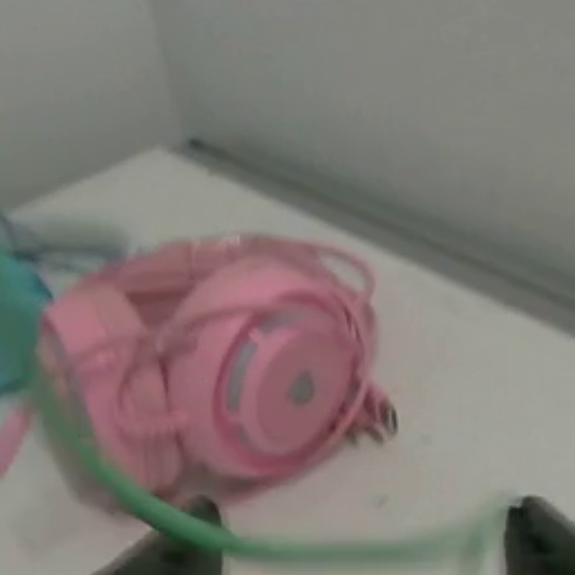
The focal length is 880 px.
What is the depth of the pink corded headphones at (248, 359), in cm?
41.1
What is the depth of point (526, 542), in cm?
13.0
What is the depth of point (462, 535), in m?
0.396
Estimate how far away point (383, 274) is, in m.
0.573
